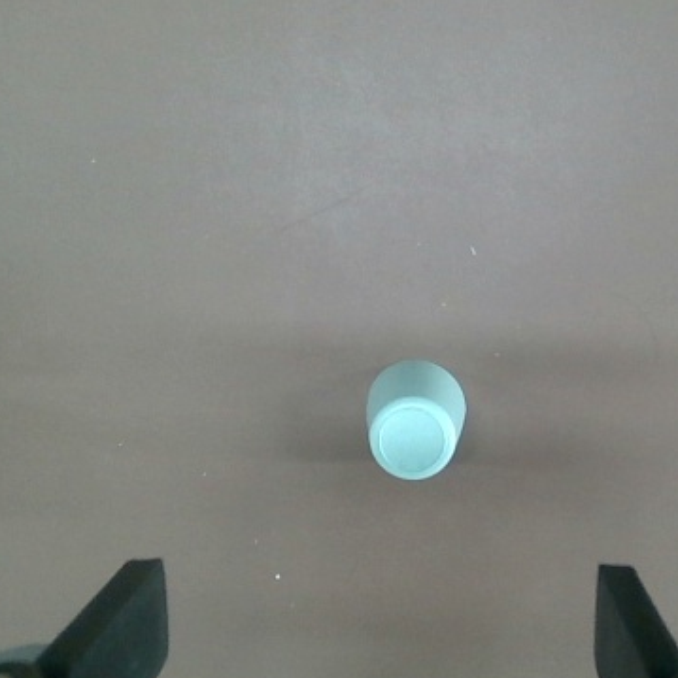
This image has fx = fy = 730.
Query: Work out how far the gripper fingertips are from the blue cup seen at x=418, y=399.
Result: about 315 millimeters
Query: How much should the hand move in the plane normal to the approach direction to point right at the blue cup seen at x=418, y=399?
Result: right 1 millimeter, then down 31 millimeters
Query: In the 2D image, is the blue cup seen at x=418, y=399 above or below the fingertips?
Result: above
